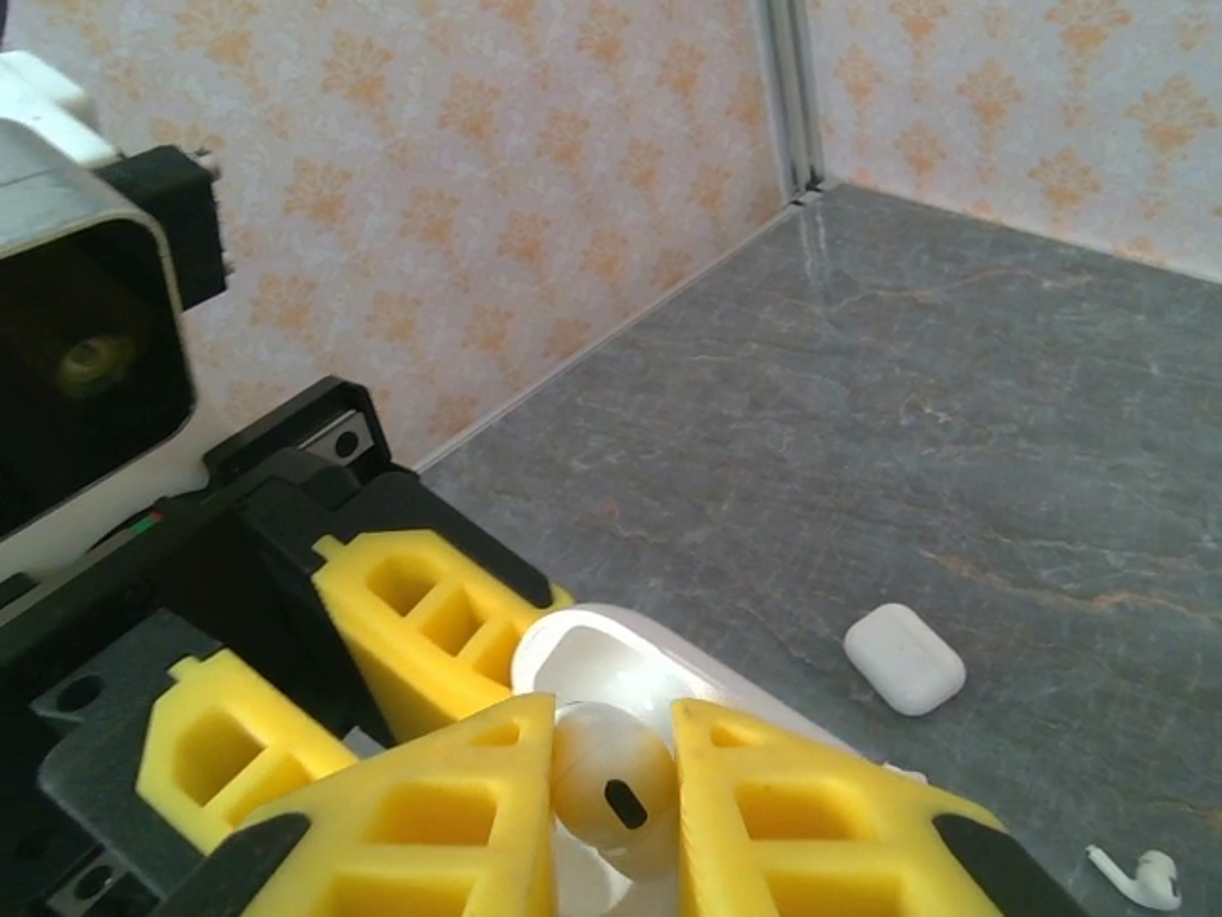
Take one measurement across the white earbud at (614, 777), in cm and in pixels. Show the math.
Actual size: about 2.0 cm
Opposite edges: (614, 707), (614, 868)
Apparent size = 868 - 707 = 161 px
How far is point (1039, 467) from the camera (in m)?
0.471
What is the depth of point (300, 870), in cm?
5.6
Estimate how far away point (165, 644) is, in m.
0.110
